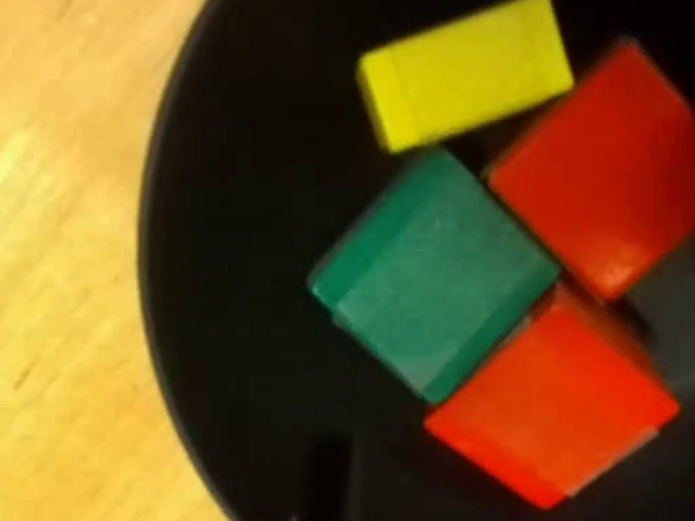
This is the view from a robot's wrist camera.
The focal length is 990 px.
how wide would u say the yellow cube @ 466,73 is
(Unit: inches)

0.7

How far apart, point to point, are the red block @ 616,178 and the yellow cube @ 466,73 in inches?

1.5

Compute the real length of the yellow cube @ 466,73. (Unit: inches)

1.3

